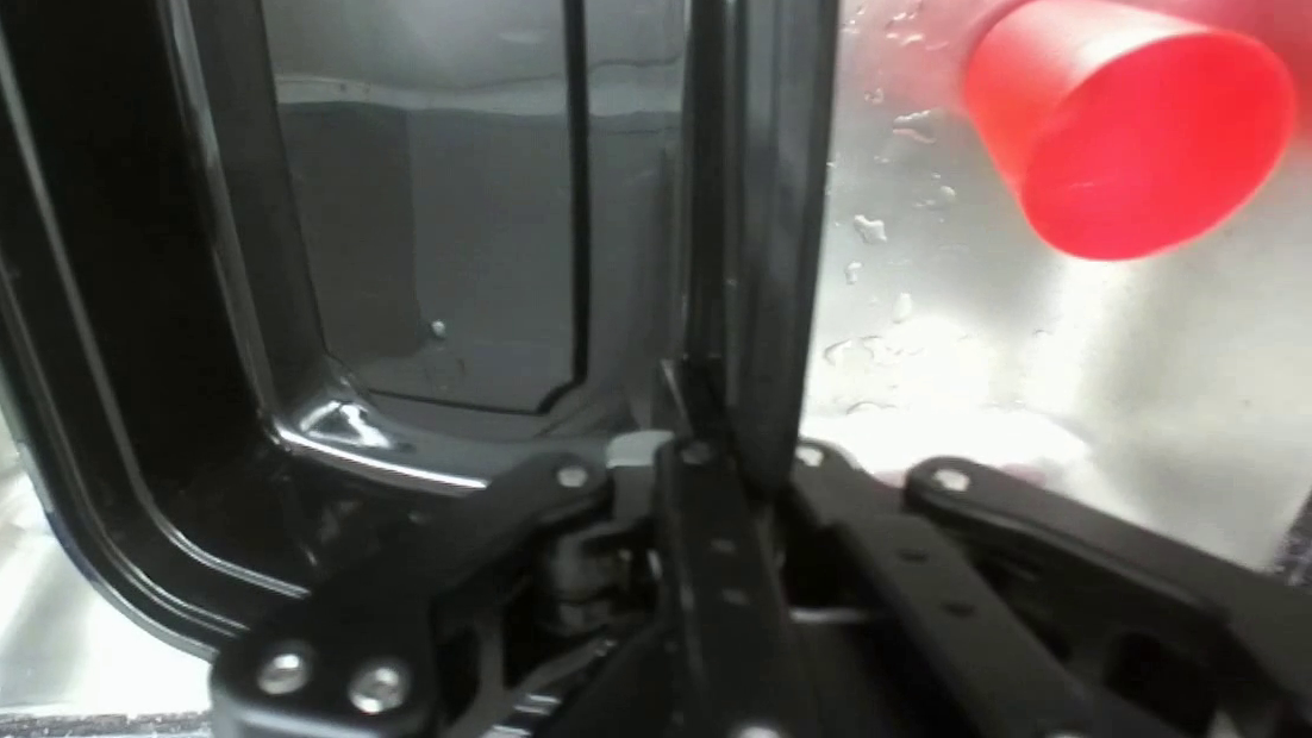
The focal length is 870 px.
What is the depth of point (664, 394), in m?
0.158
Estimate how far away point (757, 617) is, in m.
0.086
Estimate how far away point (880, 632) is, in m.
0.092
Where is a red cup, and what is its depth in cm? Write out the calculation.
Position in the image: (1129, 102)
Edges: (1090, 258), (1150, 13)
Size in pixels = √((1150 - 1090)² + (258 - 13)²) = 252 px
Real size ≈ 7.4 cm
Depth = focal length · real size / size in pixels = 870 · 7.4 / 252 = 25.5 cm
